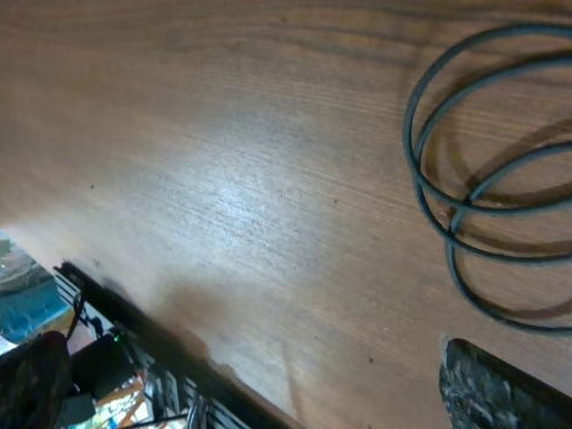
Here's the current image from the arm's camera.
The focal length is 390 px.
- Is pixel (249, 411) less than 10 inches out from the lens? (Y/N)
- N.
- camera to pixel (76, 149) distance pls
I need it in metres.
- 0.422 metres.
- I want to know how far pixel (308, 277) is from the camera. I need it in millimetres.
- 274 millimetres.
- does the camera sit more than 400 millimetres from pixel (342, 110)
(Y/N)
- N.
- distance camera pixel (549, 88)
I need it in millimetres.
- 159 millimetres.
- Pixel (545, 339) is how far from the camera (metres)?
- 0.194 metres.
